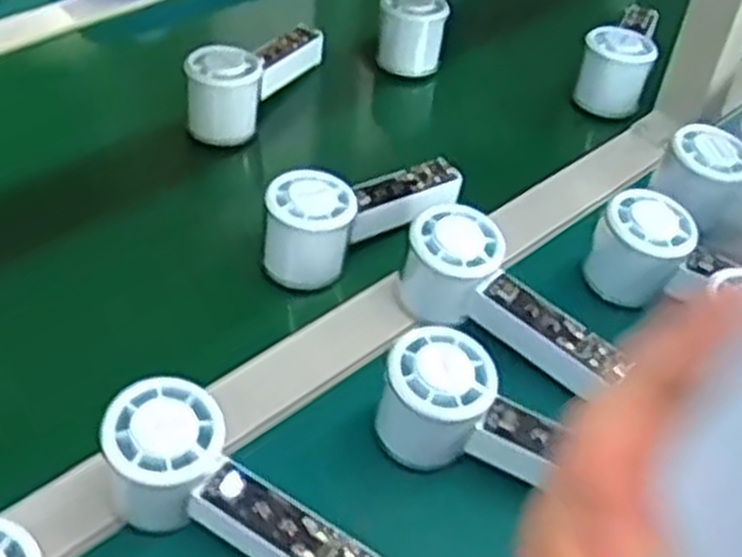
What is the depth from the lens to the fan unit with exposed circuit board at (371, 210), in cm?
62.8
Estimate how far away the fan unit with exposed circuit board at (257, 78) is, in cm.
73.9
